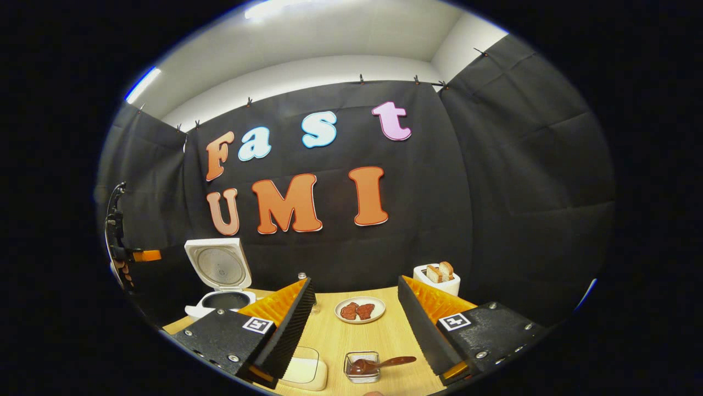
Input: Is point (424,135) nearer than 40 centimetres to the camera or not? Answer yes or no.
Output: no
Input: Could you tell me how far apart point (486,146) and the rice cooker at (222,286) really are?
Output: 132 centimetres
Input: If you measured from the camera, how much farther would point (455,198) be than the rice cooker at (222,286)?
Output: 32 centimetres
